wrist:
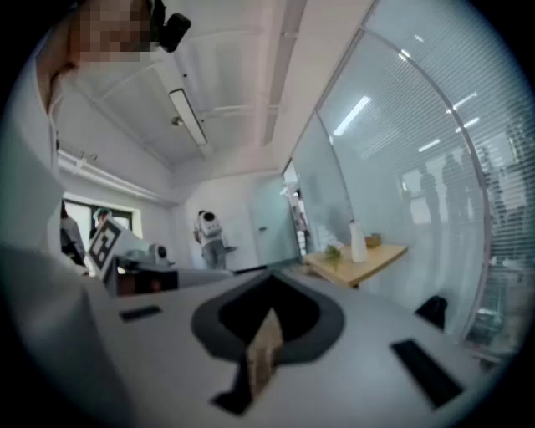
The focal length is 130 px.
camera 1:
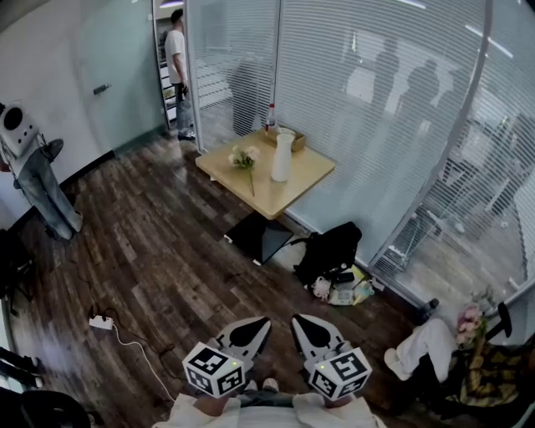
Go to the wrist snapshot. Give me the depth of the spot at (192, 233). The camera is 2.94 meters from the spot at (192, 233).
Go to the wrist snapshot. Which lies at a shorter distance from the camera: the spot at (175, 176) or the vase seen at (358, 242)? The vase seen at (358, 242) is closer to the camera.
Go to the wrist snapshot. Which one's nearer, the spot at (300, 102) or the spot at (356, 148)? The spot at (356, 148) is nearer.
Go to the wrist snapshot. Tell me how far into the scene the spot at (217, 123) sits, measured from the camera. That's 2.44 meters.
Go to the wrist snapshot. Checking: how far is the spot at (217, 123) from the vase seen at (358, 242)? Close to 3.37 meters.
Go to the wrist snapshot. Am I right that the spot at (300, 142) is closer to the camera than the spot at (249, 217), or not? yep
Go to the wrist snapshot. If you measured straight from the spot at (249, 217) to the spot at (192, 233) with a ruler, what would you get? Approximately 1.57 meters.
